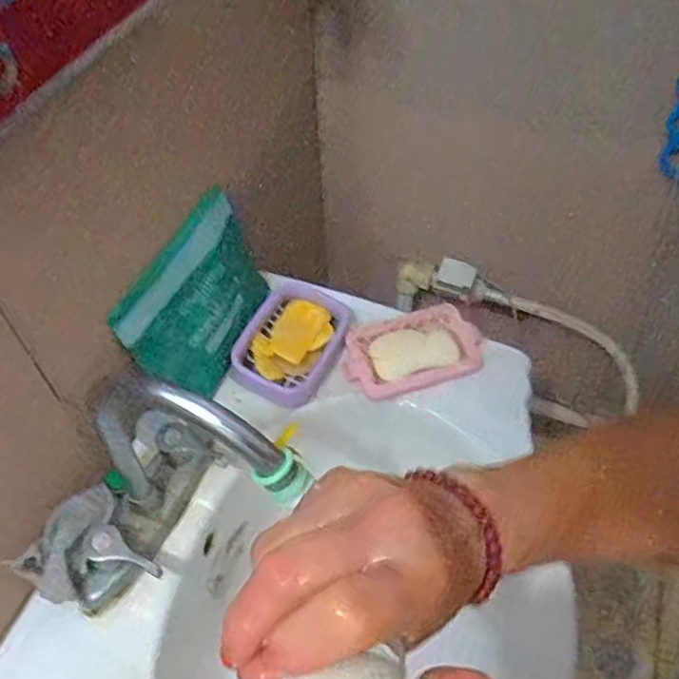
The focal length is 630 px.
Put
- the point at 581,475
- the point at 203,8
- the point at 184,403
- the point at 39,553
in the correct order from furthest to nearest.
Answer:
the point at 203,8 → the point at 39,553 → the point at 184,403 → the point at 581,475

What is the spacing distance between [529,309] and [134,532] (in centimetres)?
60.9

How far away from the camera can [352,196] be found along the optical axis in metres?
0.862

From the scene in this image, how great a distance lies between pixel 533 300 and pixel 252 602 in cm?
75.5

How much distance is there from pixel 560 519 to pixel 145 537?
14.18 inches

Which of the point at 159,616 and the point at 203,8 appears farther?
the point at 203,8

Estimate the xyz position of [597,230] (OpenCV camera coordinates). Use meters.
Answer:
(0.306, -0.129, 0.752)

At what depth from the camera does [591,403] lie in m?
0.989

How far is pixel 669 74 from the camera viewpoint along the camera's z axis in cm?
56.8

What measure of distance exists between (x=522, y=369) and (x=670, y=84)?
300mm

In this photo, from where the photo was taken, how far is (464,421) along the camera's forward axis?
65.0 cm

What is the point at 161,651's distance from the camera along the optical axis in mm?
501

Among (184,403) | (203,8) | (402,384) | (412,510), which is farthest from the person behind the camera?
(203,8)

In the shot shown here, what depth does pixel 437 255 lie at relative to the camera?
87.4 centimetres

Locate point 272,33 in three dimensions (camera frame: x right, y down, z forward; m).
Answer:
(-0.077, -0.352, 0.729)

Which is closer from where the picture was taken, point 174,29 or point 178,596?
point 178,596

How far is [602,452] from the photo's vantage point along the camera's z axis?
1.047 feet

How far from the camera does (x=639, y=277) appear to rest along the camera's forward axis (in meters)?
0.790

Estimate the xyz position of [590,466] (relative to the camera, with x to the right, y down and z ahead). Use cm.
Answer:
(12.4, 6.3, 31.4)

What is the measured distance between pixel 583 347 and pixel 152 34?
28.19 inches

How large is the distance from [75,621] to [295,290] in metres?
0.369

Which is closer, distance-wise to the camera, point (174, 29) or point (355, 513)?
point (355, 513)

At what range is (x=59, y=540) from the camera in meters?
0.484
